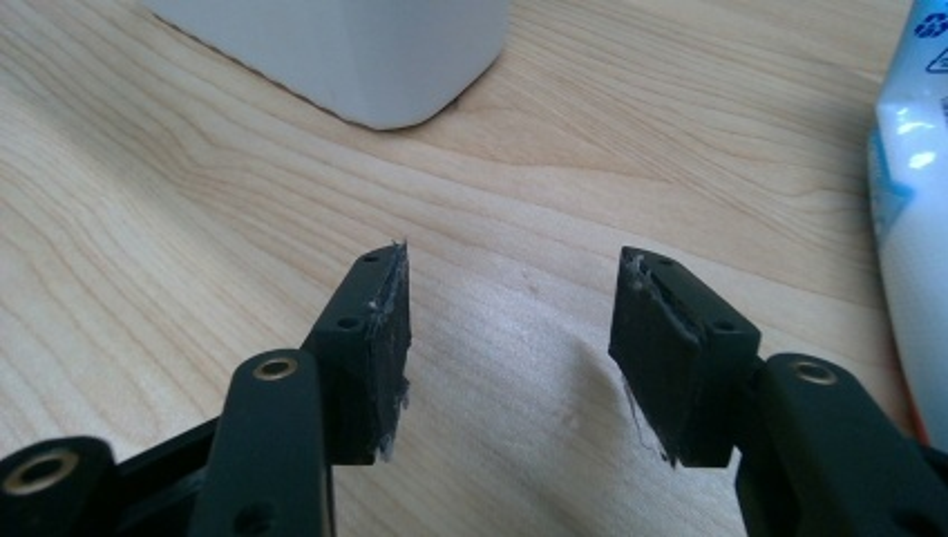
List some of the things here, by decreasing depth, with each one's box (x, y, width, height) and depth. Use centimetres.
- white container: [143, 0, 367, 130]; 12.9 cm
- white container: [870, 0, 78, 450]; 12.2 cm

